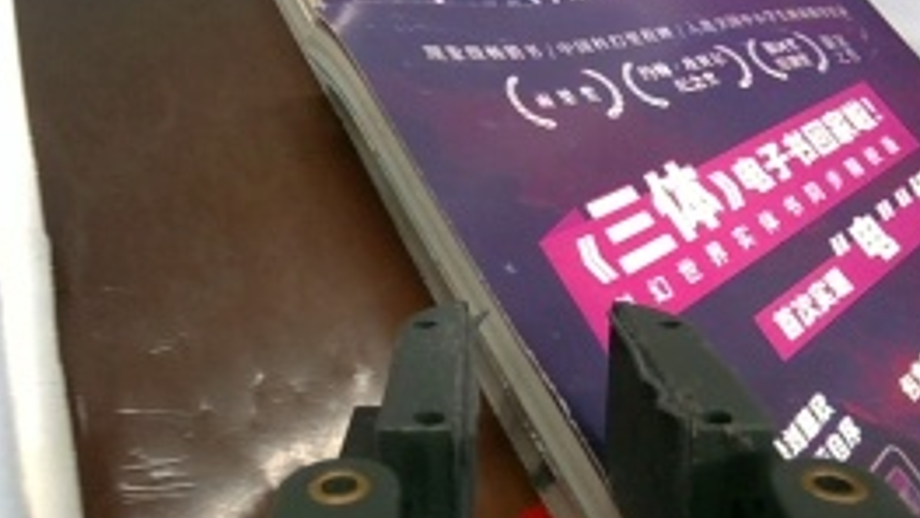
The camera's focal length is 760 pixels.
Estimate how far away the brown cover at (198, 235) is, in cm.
13.0
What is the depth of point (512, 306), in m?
0.103
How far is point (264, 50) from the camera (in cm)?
15.9
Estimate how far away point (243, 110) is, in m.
0.149
